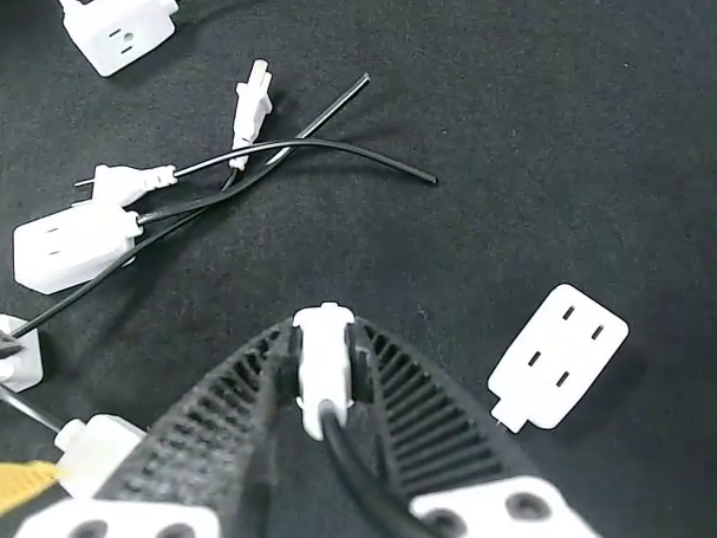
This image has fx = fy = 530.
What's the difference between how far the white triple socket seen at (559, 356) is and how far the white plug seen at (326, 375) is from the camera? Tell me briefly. 7.3 centimeters farther.
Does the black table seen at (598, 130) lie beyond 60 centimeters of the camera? no
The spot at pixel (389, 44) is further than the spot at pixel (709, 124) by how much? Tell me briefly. Around 4.1 centimeters deeper.
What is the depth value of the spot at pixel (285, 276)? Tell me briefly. Somewhere near 24.2 centimeters.
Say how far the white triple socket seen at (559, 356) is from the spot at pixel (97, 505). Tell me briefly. About 15.9 centimeters apart.
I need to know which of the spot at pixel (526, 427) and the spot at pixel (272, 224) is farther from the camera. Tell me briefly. I'd go with the spot at pixel (272, 224).
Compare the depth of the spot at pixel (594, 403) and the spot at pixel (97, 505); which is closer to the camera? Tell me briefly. The spot at pixel (97, 505) is closer to the camera.
